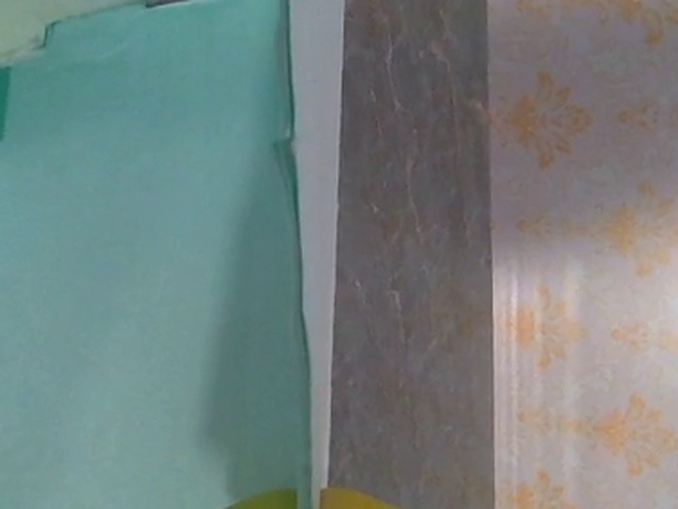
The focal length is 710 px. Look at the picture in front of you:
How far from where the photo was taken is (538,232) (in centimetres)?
47.9

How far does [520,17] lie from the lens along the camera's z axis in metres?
0.447

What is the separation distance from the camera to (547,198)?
47.0cm

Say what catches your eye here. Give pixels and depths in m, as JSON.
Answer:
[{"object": "back wall", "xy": [662, 193], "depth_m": 0.435}]

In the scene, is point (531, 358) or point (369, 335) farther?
point (531, 358)

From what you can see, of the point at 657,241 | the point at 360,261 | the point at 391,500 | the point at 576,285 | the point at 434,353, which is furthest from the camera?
the point at 576,285

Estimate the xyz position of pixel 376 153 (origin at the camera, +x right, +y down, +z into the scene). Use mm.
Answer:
(18, -48, 337)

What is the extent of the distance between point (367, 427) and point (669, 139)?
0.251m

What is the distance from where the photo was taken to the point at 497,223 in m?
0.491

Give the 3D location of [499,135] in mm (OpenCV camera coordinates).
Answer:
(106, -79, 474)

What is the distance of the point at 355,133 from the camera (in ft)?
1.029

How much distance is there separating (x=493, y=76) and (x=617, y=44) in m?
0.077

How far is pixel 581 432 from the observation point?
50.2cm

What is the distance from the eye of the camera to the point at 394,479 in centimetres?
38.1

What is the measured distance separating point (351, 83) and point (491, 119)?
0.191 meters

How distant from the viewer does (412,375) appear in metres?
0.393

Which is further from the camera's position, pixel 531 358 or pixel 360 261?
pixel 531 358

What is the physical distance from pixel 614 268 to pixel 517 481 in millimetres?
185
